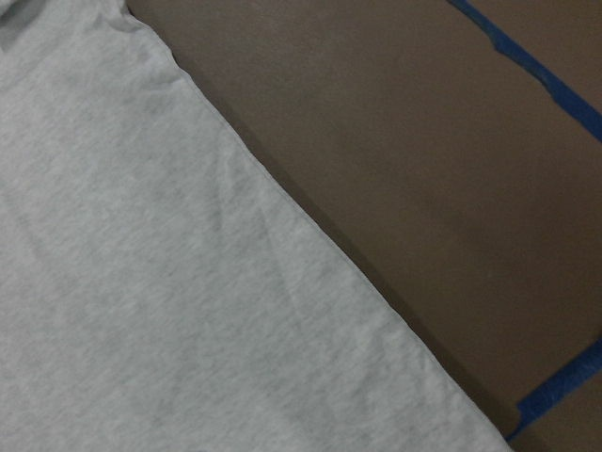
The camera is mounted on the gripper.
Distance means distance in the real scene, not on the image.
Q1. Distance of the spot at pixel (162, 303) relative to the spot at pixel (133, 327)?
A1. about 2.1 cm

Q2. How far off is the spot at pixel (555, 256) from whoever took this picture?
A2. about 20.4 cm

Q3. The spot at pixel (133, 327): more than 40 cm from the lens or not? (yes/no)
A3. no

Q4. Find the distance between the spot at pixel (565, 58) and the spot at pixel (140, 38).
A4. about 25.0 cm

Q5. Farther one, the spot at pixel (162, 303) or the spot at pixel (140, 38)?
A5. the spot at pixel (140, 38)

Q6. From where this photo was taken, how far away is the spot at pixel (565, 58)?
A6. about 21.9 cm

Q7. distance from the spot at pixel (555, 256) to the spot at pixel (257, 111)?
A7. about 17.4 cm

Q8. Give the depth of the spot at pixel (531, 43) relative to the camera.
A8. about 22.4 cm

